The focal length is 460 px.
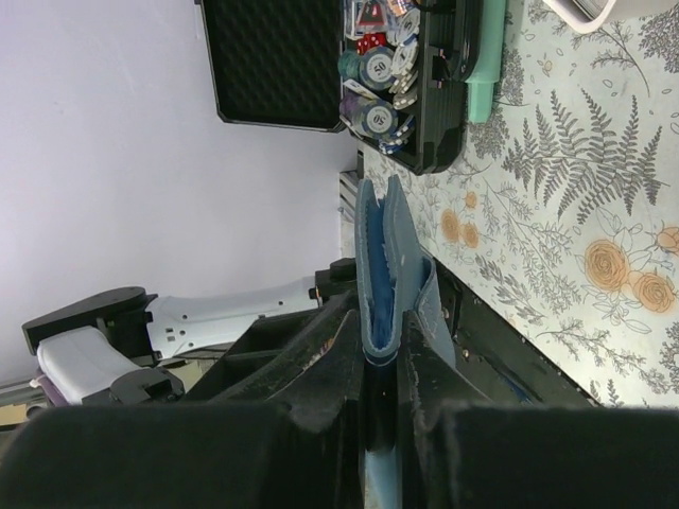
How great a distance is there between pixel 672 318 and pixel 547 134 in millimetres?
166

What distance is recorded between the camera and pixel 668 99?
256mm

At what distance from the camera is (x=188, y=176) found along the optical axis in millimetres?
770

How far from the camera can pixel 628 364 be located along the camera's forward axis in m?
0.32

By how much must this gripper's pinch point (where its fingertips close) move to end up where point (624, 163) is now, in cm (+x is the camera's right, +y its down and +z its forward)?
(17.9, -8.2, 14.5)

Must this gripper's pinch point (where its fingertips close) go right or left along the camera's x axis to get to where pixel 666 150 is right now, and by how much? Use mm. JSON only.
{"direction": "right", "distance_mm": 188}

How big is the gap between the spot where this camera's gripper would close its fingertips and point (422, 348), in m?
0.05

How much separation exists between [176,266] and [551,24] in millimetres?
700

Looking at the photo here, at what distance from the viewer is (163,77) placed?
0.69 metres

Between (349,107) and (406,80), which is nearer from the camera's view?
(406,80)

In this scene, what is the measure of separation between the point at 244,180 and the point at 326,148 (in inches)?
6.04

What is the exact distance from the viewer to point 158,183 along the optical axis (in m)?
0.76

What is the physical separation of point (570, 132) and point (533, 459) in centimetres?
36.0

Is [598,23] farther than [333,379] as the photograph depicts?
Yes

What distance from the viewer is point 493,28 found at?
364 millimetres

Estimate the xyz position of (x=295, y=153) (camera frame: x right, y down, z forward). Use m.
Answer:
(-0.074, -0.176, 0.813)

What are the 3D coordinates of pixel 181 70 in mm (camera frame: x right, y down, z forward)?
(-228, -269, 696)

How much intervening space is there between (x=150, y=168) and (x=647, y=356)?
70.7 cm

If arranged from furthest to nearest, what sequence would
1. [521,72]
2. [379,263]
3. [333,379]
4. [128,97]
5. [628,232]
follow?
[128,97], [521,72], [628,232], [379,263], [333,379]

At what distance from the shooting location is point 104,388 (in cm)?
37.0

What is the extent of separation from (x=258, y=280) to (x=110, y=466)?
885 millimetres

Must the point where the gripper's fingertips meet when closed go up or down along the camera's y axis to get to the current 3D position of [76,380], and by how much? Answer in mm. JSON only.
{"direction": "down", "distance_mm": 83}

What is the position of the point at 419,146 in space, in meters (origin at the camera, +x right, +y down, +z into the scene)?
(0.081, -0.108, 0.454)

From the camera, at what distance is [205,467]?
0.104 ft

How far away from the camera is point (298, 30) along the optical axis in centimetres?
61.7

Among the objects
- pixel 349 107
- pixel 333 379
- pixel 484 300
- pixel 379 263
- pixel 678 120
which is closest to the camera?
pixel 333 379

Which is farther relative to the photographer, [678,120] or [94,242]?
[94,242]
